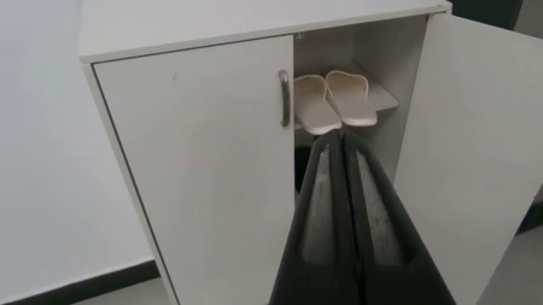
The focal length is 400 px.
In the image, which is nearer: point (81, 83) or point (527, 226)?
point (81, 83)

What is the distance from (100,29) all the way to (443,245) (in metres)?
0.82

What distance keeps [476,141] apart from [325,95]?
316 millimetres

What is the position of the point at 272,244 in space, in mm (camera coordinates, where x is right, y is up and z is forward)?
(3, -204, 882)

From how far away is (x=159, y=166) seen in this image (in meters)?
0.66

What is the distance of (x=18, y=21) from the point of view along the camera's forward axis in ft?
2.56

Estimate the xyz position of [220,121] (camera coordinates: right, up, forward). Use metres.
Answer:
(-0.080, 0.050, 0.642)

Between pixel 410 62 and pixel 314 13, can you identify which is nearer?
pixel 314 13

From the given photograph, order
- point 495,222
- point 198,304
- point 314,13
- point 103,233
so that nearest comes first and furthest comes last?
point 314,13 → point 495,222 → point 198,304 → point 103,233

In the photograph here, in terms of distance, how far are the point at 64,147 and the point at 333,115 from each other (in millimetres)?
616

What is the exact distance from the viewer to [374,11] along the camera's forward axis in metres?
0.63

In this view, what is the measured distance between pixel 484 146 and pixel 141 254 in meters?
0.98

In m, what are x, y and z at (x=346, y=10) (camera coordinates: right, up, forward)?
(0.123, 0.230, 0.633)

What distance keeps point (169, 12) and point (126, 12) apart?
0.222 feet

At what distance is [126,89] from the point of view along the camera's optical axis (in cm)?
56.1

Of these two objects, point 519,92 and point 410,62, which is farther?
point 410,62

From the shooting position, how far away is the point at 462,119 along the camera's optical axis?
2.374ft

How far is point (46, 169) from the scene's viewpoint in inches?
37.91

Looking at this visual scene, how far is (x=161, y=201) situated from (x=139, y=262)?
24.50 inches

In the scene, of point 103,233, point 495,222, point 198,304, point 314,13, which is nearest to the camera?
point 314,13

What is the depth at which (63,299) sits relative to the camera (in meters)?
1.20

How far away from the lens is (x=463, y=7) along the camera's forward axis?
848mm

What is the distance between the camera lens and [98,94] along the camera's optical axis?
0.54 m
